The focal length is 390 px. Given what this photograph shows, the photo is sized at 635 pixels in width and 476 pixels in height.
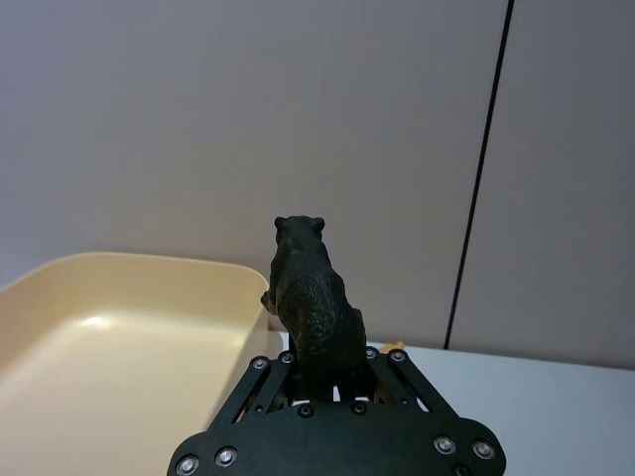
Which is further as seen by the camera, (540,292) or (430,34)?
(540,292)

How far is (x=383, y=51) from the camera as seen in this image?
31.6 cm

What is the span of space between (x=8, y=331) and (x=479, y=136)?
0.47 meters

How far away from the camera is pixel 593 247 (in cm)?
36.0

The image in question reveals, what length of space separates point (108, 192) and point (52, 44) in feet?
0.47

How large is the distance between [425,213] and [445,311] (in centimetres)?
11.4

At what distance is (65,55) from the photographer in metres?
0.35

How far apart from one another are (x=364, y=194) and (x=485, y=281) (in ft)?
0.50

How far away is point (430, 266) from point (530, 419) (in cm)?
16.4

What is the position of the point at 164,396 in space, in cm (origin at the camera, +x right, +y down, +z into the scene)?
(-14.3, 14.5, 35.6)

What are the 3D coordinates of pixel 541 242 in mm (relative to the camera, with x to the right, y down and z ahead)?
(209, 4, 365)

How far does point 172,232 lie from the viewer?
0.42 m

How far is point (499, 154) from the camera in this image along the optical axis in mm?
339

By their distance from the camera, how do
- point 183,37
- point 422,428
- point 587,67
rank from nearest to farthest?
point 422,428 → point 587,67 → point 183,37

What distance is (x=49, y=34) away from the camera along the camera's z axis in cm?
34.9

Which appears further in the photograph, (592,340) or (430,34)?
(592,340)

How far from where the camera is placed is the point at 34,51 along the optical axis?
0.36 m

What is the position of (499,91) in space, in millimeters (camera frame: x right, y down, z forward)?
(148, -120, 318)

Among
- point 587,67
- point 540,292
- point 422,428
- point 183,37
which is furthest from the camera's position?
point 540,292

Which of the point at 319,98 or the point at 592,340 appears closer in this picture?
the point at 319,98

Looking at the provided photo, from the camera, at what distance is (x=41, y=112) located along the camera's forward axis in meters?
0.38

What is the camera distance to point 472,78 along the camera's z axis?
0.32 metres

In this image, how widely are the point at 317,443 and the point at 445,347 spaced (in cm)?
36.2
